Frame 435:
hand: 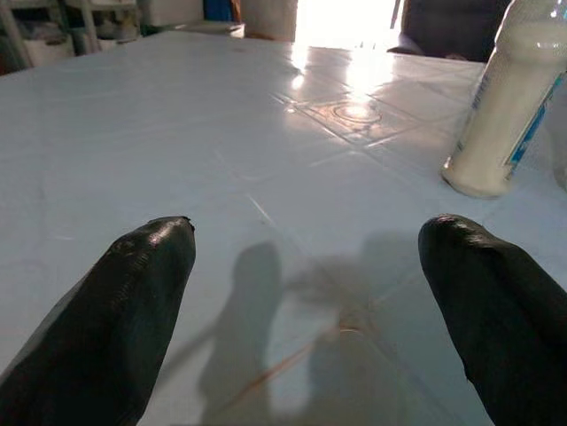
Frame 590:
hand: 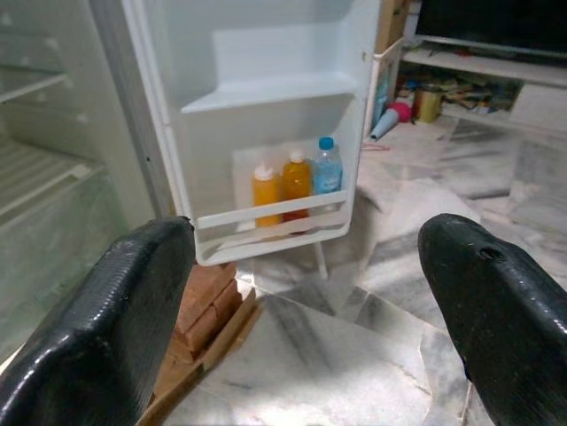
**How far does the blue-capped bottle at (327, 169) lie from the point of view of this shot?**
about 732mm

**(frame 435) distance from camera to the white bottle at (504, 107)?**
about 216mm

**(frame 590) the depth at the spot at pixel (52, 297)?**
about 683mm

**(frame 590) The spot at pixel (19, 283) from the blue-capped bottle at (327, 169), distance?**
about 593mm

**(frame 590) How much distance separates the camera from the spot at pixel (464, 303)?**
about 79mm

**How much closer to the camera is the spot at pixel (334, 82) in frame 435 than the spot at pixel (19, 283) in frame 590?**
128mm

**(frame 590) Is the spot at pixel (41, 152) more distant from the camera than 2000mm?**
no

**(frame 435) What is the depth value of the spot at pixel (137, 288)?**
about 66mm

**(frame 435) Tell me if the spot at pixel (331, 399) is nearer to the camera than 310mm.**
yes

